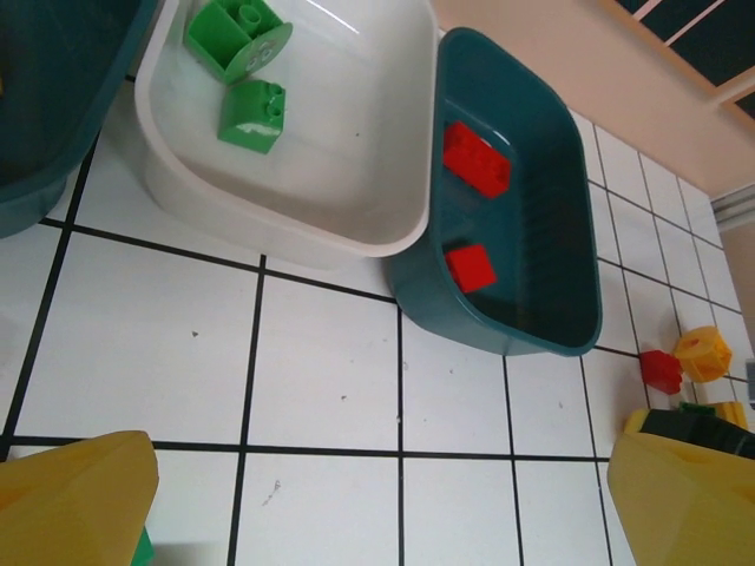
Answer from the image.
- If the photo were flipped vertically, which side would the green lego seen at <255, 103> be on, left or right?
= left
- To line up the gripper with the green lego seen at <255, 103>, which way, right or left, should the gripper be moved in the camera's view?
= left
